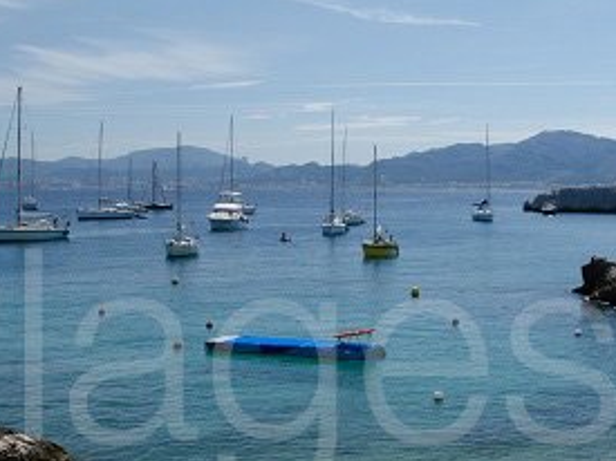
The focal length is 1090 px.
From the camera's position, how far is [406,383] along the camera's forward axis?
42404 millimetres

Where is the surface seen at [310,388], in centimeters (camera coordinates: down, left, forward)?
(603, -8, 4139)

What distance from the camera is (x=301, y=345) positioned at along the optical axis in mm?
48235

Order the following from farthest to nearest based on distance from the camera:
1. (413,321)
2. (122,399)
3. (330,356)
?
(413,321) > (330,356) > (122,399)

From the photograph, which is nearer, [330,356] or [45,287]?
[330,356]

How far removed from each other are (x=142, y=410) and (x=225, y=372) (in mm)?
7508

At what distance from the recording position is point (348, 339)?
173 feet

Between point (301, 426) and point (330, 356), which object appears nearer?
point (301, 426)

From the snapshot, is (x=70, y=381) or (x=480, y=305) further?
(x=480, y=305)

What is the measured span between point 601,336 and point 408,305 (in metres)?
15.9

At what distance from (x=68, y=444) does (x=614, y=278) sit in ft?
140

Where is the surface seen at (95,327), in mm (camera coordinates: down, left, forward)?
(5029, 10875, 56478)

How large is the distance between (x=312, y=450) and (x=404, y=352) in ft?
59.2

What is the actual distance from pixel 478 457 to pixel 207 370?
1669 centimetres

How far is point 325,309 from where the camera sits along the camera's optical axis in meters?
65.6

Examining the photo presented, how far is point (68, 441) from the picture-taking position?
3315 centimetres

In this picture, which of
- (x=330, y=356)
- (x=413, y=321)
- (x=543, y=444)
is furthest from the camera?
(x=413, y=321)

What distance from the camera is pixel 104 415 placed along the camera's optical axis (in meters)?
36.7

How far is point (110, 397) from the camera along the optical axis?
39481 millimetres

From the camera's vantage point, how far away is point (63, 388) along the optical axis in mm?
40778

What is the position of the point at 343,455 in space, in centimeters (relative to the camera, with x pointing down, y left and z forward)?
(662, -105, 3170)

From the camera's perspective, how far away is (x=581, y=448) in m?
31.9

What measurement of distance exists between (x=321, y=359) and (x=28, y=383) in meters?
12.5
